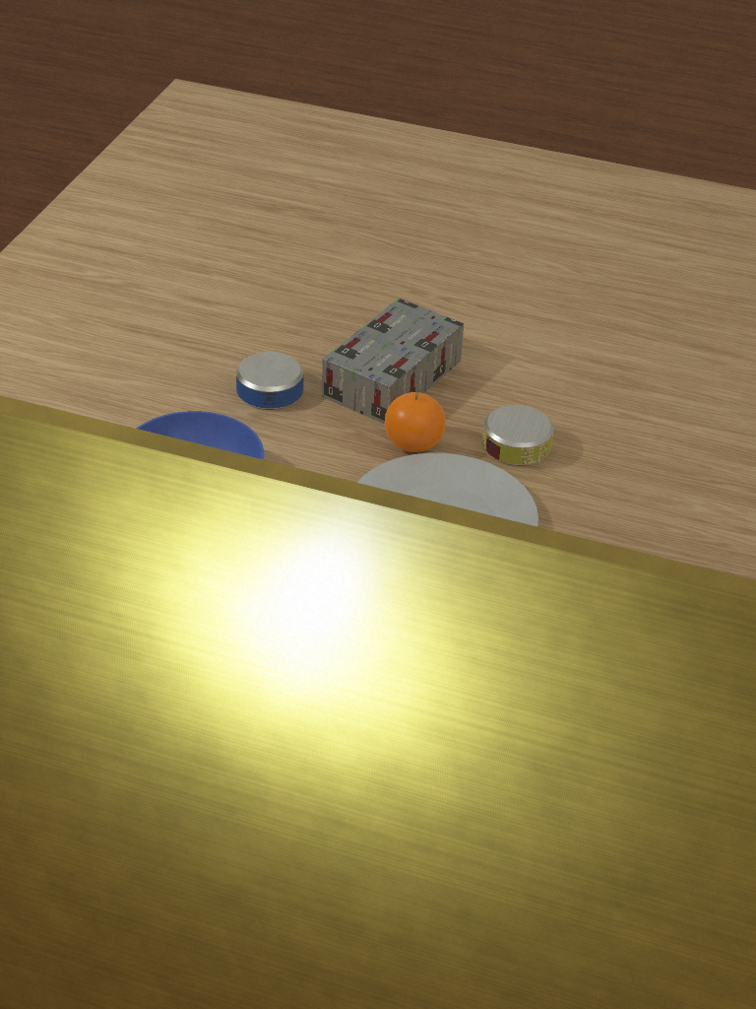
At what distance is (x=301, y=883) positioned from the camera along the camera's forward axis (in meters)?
1.628

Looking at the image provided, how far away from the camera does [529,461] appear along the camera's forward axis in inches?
79.99

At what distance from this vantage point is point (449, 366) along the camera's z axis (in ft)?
7.150

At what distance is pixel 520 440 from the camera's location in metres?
2.019

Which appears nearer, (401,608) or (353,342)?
(401,608)

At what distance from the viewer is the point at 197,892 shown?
5.560ft

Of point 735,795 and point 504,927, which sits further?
point 504,927

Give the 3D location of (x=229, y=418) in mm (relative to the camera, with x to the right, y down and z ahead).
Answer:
(-176, -103, 2004)

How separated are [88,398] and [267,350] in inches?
9.79

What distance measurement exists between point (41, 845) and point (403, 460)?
2.029 ft

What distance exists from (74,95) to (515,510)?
8.683ft

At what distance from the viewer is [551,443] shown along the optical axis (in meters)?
2.052

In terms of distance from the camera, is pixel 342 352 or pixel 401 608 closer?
pixel 401 608

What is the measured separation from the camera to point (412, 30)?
4.586m

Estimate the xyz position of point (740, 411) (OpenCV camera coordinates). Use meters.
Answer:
(0.462, -0.118, 2.142)

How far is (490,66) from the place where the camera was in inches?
174.35

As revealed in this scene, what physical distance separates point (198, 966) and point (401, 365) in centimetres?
76.2
